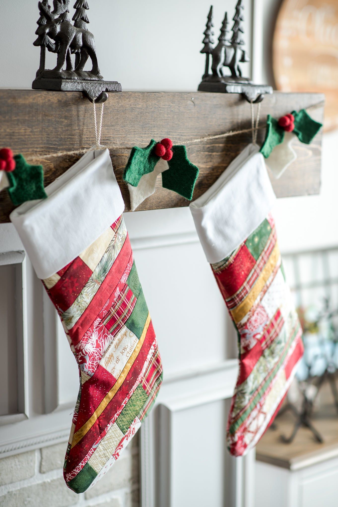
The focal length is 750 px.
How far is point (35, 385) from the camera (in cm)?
116.2
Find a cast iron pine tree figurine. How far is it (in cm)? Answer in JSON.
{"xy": [208, 41], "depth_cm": 111.0}
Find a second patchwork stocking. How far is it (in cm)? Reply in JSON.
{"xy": [251, 294], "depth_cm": 114.1}
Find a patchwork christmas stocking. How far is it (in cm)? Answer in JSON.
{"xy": [94, 309], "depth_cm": 98.4}
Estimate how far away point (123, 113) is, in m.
1.02
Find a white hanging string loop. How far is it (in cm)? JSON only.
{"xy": [95, 124], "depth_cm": 99.5}
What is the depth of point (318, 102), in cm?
122.6
